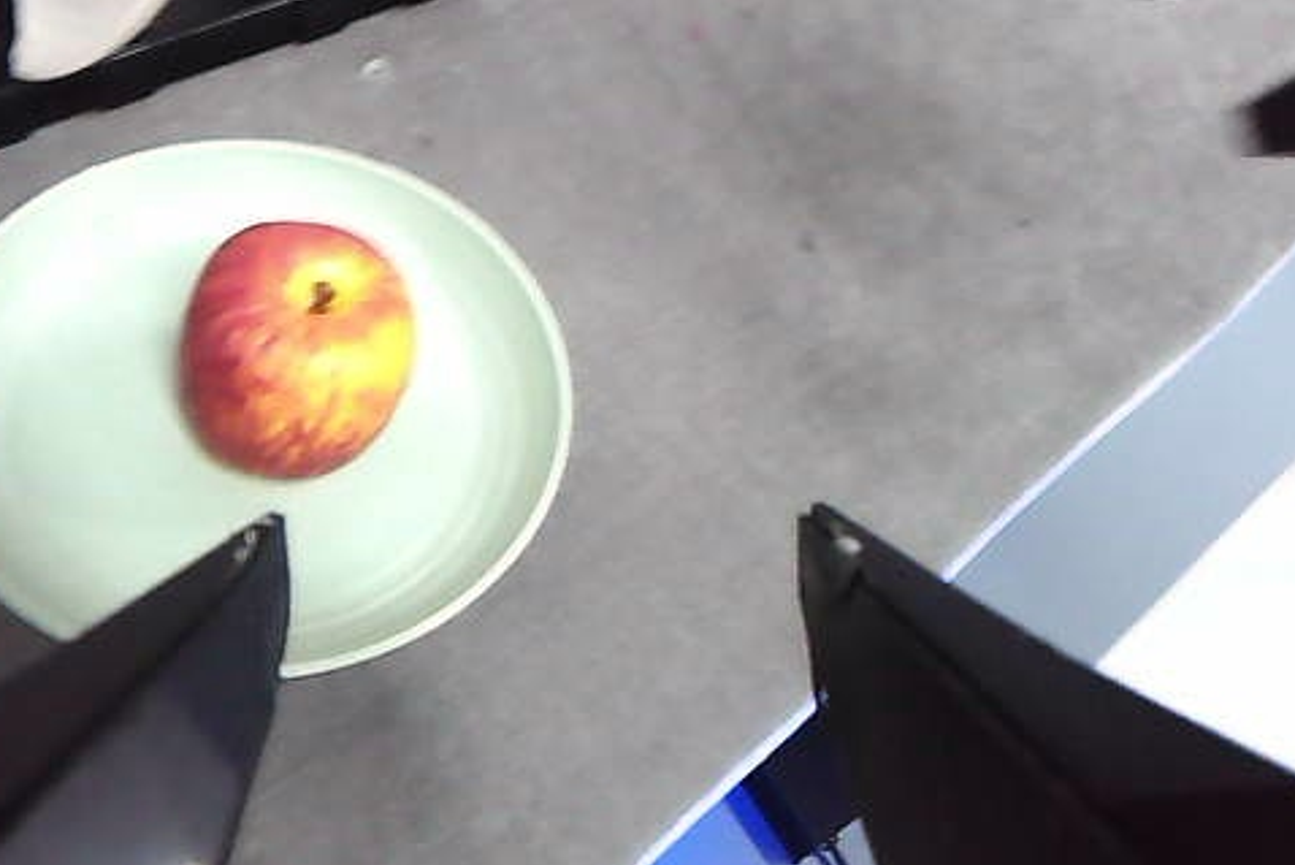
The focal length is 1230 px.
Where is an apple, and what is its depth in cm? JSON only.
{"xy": [299, 334], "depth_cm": 35.6}
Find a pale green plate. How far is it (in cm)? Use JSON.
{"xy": [71, 489], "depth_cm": 37.4}
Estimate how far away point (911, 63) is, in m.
0.60
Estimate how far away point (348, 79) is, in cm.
51.4
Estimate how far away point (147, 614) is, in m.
0.10
